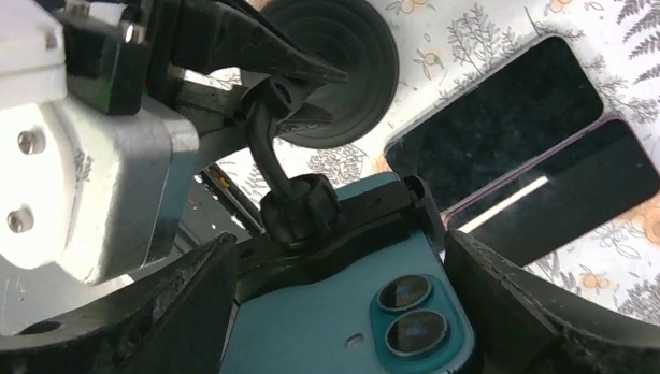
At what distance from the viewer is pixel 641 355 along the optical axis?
0.158 feet

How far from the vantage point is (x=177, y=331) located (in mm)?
94

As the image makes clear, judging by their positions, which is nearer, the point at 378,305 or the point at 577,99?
the point at 378,305

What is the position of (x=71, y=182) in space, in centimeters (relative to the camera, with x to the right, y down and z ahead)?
(-5.5, -0.1, 10.1)

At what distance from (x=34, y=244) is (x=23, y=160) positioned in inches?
0.79

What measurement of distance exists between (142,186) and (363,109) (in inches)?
9.43

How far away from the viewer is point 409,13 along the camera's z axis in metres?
0.313

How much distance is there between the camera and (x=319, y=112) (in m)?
0.268

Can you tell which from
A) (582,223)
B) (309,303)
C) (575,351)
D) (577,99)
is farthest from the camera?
(582,223)

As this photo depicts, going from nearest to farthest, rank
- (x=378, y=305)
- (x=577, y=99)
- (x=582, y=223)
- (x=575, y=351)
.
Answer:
1. (x=575, y=351)
2. (x=378, y=305)
3. (x=577, y=99)
4. (x=582, y=223)

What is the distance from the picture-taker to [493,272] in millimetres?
101

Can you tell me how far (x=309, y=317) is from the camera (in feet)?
0.423

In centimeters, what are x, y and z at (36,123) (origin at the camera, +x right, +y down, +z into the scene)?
(-6.1, -1.3, 9.7)

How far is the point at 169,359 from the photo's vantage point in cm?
9.0

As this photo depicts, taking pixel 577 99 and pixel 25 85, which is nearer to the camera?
pixel 25 85

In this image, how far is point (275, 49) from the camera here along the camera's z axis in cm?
19.4

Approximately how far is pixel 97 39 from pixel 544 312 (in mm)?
98

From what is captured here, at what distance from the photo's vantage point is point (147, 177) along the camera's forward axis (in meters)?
0.106

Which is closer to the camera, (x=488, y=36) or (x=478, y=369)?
(x=478, y=369)

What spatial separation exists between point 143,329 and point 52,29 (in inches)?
2.21

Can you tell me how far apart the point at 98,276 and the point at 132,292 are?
0.022 metres

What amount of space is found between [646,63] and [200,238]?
0.360 m

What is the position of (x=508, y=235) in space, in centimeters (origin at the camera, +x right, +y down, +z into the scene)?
(13.8, 3.8, 35.5)
